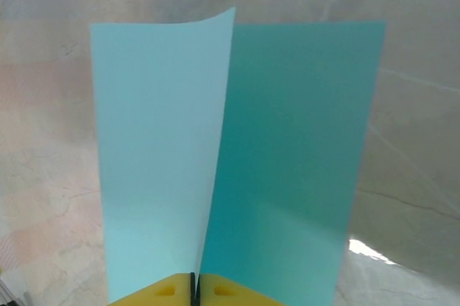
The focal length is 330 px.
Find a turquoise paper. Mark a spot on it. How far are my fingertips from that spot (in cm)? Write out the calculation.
Where the fingertips would meet: pixel (195, 292), depth ~ 9.3 cm
Turquoise paper: pixel (302, 80), depth ~ 9.3 cm
Ahead = object depth - fingertip depth = 9.3 - 9.3 = 0.0 cm
Right of the fingertips ~ 3.0 cm
Down from the fingertips ~ -6.0 cm
Distance = sqrt(ahead**2 + right**2 + down**2) = sqrt(0.0**2 + 3.0**2 + (-6.0)**2) = 6.7 cm
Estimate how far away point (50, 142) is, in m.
0.23
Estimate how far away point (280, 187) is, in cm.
10.8
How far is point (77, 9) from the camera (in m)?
0.16
